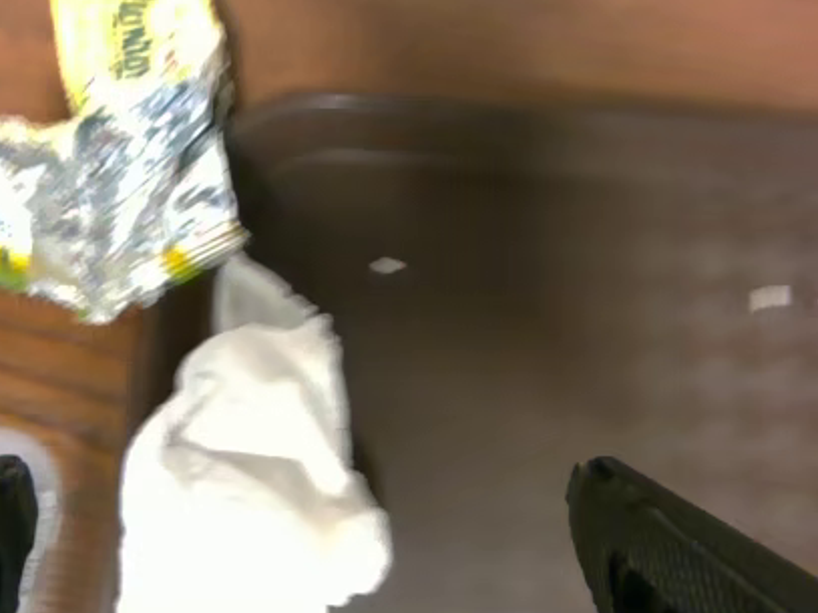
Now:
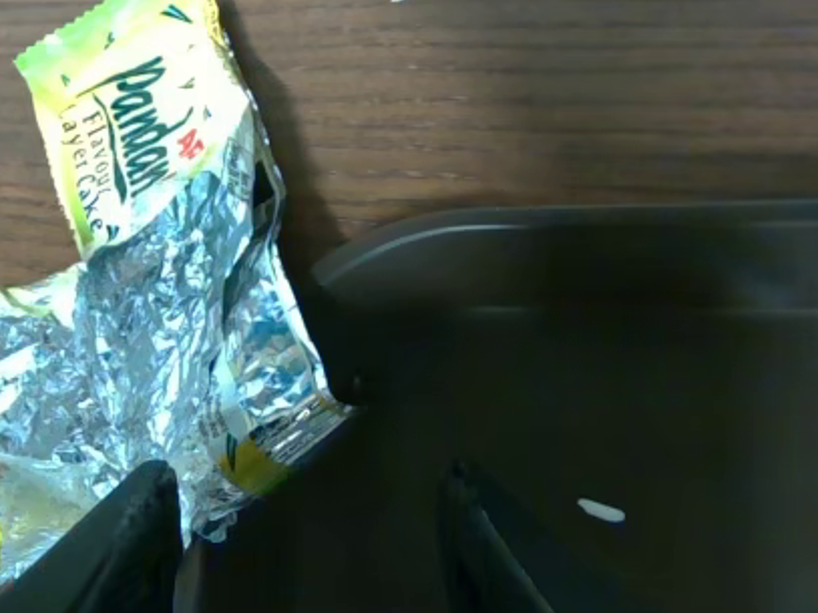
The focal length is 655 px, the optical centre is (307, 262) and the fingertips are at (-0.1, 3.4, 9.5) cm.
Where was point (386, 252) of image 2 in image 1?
[278, 115]
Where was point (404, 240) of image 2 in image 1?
[290, 108]
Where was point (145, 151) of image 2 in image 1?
[133, 57]
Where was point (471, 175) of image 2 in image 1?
[337, 72]
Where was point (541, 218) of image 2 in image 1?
[378, 98]
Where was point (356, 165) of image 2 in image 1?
[261, 61]
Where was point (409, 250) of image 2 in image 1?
[292, 114]
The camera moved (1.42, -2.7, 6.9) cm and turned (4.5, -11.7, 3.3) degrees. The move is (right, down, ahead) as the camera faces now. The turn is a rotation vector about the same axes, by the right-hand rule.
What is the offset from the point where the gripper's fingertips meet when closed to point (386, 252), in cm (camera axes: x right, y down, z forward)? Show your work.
In image 1: (278, 115)
Lens distortion: small
With the camera's turn undone = (278, 115) rotated by (-4.5, 11.7, -3.3) degrees = (405, 165)
Parallax in y = 165 - 252 = -87 px
Pixels from centre = 165 - 262 = -97 px
Depth = (focal length * move down - pixels from centre * move ahead) / parallax = (655 * (-2.7) - (-97) * 6.9) / (-87) = (-1768.5 - (-669.3)) / (-87) = -1099.2 / (-87) = 12.6 cm
Right of the camera = (x - centre x) * depth / focal length = (386 - 307) * 12.6 / 655 = 1.5 cm
Down from the camera = (y - centre y) * depth / focal length = (252 - 262) * 12.6 / 655 = -0.2 cm
Offset = (right, down, depth) - fingertips = (1.5, -0.2, 12.6) - (-0.1, 3.4, 9.5) = (1.6, -3.6, 3.1) cm
Between the fingers? no
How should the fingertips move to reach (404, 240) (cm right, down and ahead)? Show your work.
In image 1: (290, 108)
Lens distortion: small
With the camera's turn undone = (290, 108) rotated by (-4.5, 11.7, -3.3) degrees = (417, 157)
Parallax in y = 157 - 240 = -83 px
Pixels from centre = 157 - 262 = -105 px
Depth = (focal length * move down - pixels from centre * move ahead) / parallax = (655 * (-2.7) - (-105) * 6.9) / (-83) = (-1768.5 - (-724.5)) / (-83) = -1044 / (-83) = 12.6 cm
Right of the camera = (x - centre x) * depth / focal length = (404 - 307) * 12.6 / 655 = 1.9 cm
Down from the camera = (y - centre y) * depth / focal length = (240 - 262) * 12.6 / 655 = -0.4 cm
Offset = (right, down, depth) - fingertips = (1.9, -0.4, 12.6) - (-0.1, 3.4, 9.5) = (2.0, -3.8, 3.1) cm
Between the fingers? no
